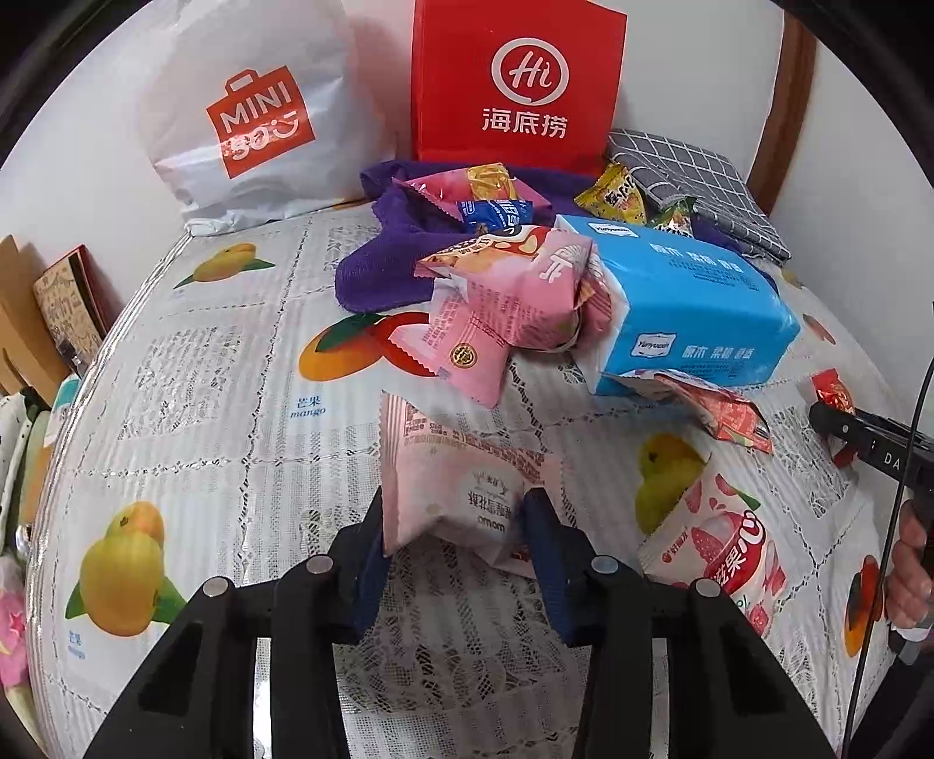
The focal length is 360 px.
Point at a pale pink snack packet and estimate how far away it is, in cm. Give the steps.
Location: (455, 346)
Opposite edges: (438, 376), (479, 321)
Span in pixels = sqrt((479 - 438)**2 + (376 - 321)**2) = 69 px
Actual span ~ 3.1 cm
Depth = focal length * actual span / span in pixels = 360 * 3.1 / 69 = 16.2 cm
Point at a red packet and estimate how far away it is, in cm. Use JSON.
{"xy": [731, 417], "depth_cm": 14.0}
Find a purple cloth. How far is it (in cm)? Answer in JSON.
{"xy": [374, 278], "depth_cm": 18.4}
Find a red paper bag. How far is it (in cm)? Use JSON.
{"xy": [501, 106], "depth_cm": 27.1}
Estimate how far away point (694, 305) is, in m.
0.13
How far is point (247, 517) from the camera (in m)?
0.11
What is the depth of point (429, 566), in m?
0.11
